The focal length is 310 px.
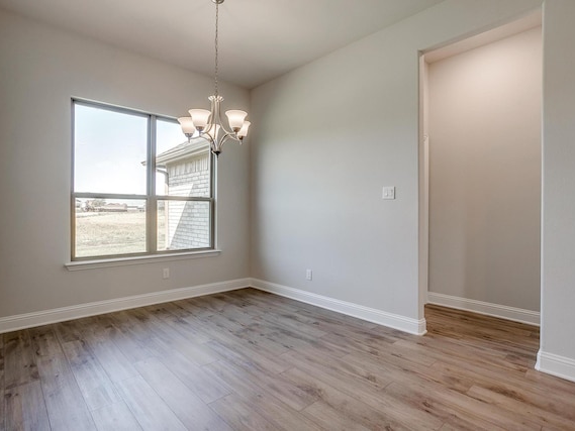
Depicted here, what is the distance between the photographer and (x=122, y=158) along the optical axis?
3672 millimetres

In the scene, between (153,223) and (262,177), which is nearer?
(153,223)

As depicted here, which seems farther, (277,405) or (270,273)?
(270,273)

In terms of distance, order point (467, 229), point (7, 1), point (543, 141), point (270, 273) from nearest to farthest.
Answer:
point (543, 141) → point (7, 1) → point (467, 229) → point (270, 273)

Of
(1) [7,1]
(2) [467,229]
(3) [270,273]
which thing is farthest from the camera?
(3) [270,273]

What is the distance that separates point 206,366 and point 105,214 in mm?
2252

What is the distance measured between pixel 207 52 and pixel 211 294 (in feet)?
10.1

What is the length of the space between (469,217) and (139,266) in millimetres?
3931

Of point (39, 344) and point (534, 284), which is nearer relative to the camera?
point (39, 344)

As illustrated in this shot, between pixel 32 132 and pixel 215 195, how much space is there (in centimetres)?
212

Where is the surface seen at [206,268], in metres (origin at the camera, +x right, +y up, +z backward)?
(-1.13, -0.75, -4.32)

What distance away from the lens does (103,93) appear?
3430mm

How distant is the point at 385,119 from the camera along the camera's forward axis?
10.4 ft

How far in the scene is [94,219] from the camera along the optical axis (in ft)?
11.4

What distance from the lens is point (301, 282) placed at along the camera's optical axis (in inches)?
159

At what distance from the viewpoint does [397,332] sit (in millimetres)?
2987

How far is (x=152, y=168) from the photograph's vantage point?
12.8 feet

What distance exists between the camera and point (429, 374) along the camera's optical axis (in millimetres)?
2220

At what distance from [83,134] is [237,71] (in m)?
2.06

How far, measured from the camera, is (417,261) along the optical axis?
9.64ft

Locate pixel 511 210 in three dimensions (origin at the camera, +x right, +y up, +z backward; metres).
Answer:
(2.38, 0.05, -3.36)

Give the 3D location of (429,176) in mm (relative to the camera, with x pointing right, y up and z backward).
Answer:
(1793, 497, -3970)

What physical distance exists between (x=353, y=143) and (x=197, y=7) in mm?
2009
